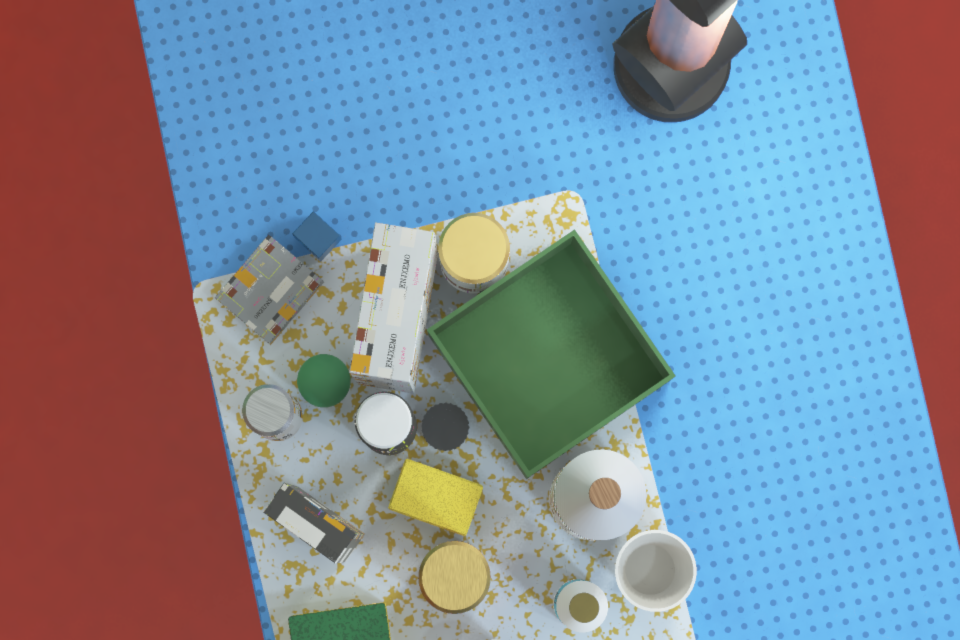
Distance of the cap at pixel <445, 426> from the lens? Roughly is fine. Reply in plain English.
The range from the camera to the cap at pixel <445, 426> is 9ft.
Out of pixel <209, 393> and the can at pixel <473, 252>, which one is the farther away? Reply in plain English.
In this photo, of pixel <209, 393> and the can at pixel <473, 252>, the more distant one is pixel <209, 393>.
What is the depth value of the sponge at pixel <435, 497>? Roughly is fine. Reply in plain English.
The sponge at pixel <435, 497> appears at a camera distance of 9ft.
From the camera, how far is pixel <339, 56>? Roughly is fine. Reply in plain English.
The depth of pixel <339, 56> is 9ft.
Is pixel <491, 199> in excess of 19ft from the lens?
No
